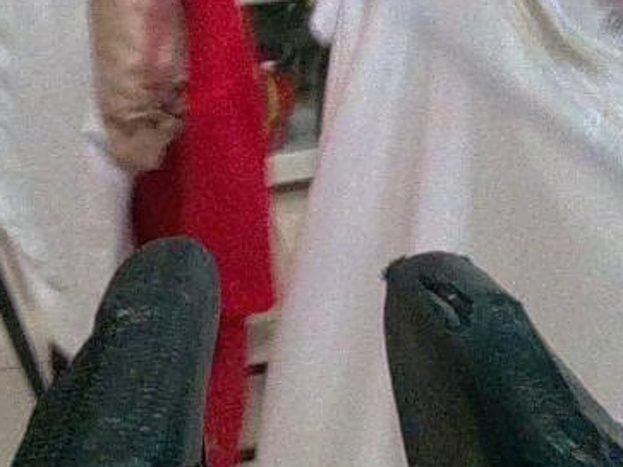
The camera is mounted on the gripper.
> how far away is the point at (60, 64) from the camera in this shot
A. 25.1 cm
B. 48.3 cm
B
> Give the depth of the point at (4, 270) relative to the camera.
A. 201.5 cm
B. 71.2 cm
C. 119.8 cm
B
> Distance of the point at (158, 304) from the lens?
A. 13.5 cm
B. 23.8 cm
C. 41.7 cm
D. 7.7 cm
D
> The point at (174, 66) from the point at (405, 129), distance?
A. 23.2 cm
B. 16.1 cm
B
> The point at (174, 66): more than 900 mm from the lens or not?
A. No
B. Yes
A
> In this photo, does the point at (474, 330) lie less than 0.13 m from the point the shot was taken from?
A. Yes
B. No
A
